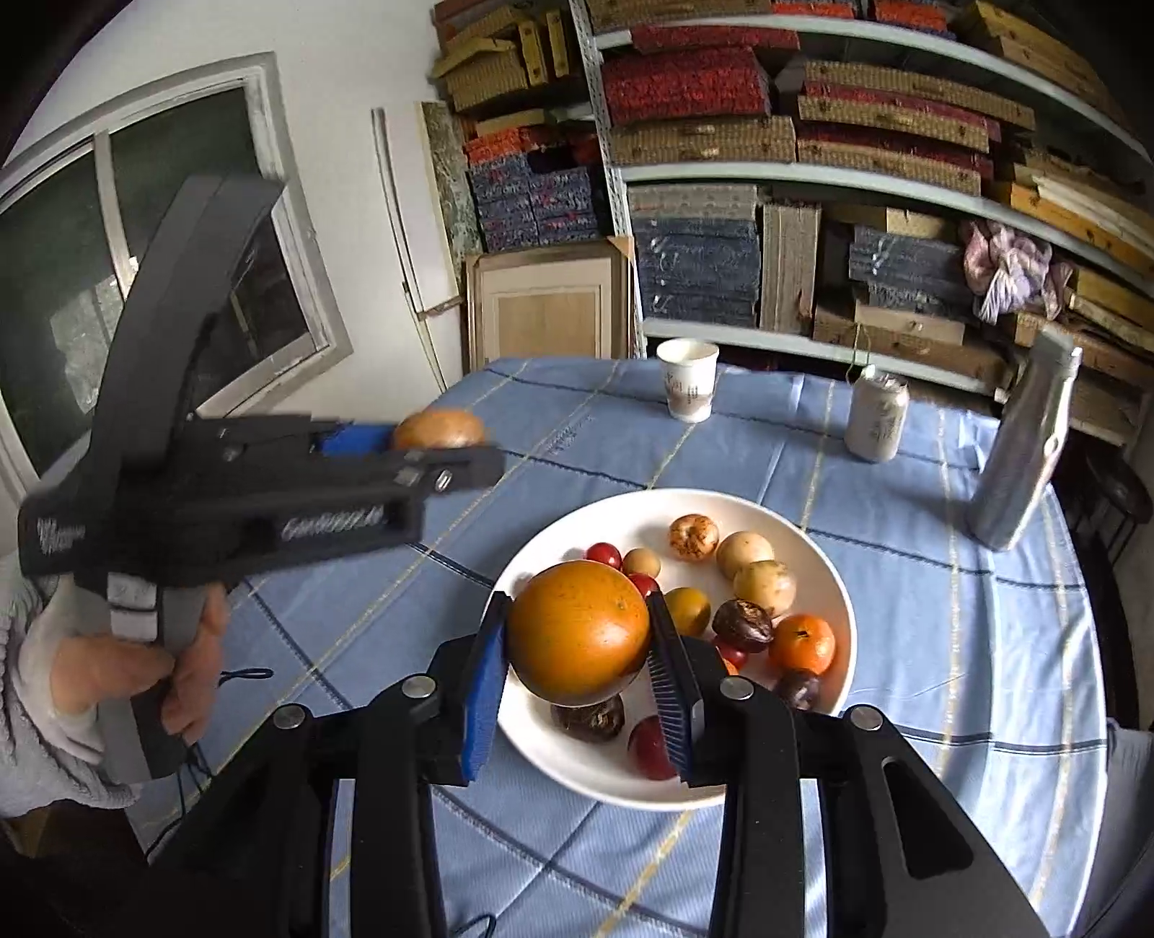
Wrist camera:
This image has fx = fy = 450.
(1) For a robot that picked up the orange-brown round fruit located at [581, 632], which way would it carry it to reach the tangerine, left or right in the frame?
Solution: right
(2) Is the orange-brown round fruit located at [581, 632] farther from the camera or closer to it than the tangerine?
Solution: closer
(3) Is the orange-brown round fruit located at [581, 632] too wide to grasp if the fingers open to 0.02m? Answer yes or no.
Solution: yes
